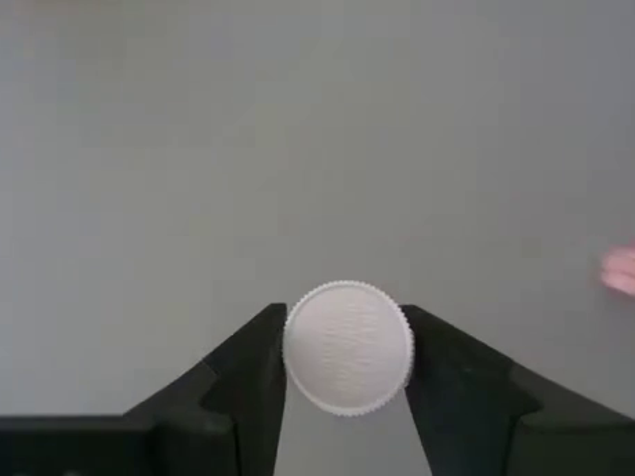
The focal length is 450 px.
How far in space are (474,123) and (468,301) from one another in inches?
3.19

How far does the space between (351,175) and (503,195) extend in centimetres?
6.7

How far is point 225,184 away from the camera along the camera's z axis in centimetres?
21.6

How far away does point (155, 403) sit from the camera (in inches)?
2.38

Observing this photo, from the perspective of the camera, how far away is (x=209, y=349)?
0.648 feet

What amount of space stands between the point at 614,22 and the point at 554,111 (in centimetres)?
5.2

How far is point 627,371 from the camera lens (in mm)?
176

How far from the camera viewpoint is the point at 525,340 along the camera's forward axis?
0.18 metres

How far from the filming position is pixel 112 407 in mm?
196

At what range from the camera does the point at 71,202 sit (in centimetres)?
22.6

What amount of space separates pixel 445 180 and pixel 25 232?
21.1 centimetres

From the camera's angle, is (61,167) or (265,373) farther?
(61,167)

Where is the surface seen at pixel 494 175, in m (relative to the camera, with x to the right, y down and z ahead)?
(0.078, -0.027, 0.200)

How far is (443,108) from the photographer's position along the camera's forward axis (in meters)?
0.21

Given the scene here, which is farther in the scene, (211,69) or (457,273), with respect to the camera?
(211,69)

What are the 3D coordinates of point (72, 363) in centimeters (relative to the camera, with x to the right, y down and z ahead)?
(-11.5, 5.9, 20.3)

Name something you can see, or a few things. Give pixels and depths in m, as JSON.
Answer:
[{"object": "white cap", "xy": [348, 346], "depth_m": 0.087}]

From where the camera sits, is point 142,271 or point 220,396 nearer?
point 220,396
